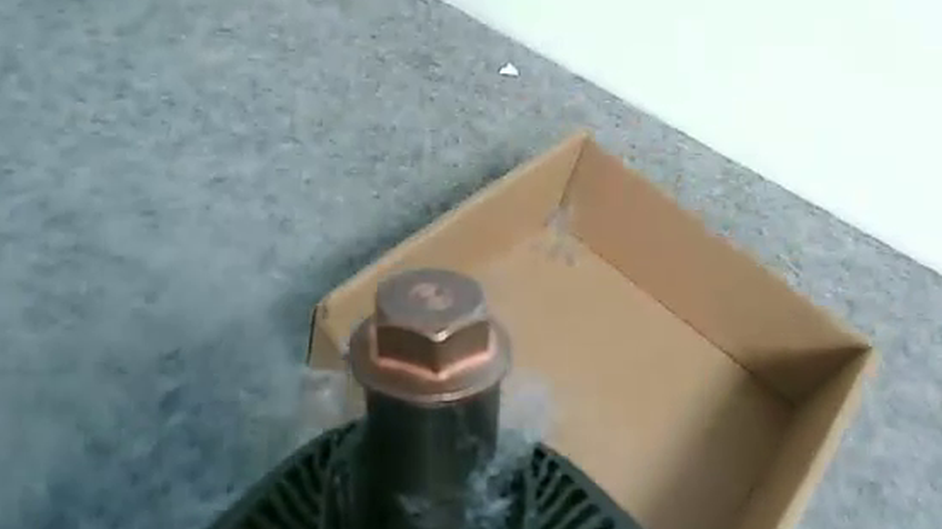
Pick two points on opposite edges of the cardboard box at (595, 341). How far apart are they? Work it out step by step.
True size ≈ 15.5 cm
Edge pixels: (420, 232), (817, 480)
Size in pixels = √((817 - 420)² + (480 - 232)²) = 468 px
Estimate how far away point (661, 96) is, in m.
0.448
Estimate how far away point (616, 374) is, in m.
0.321
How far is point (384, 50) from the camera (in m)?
0.423
